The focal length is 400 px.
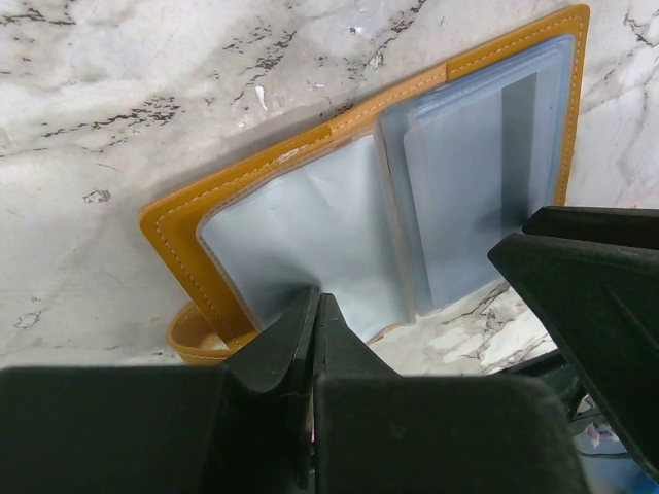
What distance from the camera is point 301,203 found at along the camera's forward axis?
124 millimetres

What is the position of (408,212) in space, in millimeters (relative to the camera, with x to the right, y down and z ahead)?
(27, -14, 142)

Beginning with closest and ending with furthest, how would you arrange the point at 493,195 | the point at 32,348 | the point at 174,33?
1. the point at 174,33
2. the point at 32,348
3. the point at 493,195

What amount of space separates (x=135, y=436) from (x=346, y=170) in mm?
105

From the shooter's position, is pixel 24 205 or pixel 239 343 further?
pixel 239 343

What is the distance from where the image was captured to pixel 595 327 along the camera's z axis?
12.3 centimetres

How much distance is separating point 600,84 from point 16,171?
0.20 metres

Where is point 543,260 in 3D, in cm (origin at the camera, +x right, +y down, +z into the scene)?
(6.8, 0.3, 13.0)

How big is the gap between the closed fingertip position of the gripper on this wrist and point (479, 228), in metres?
0.07

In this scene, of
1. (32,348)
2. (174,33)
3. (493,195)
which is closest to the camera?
(174,33)

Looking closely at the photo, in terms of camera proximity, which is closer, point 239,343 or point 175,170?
point 175,170

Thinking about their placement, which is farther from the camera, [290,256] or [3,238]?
[290,256]

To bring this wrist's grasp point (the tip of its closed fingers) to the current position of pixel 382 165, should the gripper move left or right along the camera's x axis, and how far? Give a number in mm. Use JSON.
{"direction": "right", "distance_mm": 22}

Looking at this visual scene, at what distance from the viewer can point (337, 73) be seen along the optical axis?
116 millimetres

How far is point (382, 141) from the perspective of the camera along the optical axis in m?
0.12

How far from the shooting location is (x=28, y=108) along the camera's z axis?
0.09 m

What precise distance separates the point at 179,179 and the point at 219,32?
0.130ft

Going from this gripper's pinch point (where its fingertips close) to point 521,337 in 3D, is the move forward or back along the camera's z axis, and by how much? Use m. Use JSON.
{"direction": "forward", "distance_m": 0.097}

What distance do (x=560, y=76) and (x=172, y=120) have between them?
0.13m

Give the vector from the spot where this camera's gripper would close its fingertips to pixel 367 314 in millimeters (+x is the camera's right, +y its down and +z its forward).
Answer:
(20, 6, 14)

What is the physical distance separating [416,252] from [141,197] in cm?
9.6

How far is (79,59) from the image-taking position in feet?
0.29

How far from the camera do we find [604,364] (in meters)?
0.12

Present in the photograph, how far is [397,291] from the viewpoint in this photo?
0.16 metres

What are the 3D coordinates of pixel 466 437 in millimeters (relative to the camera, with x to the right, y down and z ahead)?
(10, 14, 30)

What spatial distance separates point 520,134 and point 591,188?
82 millimetres

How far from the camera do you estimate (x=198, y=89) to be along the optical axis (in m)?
0.10
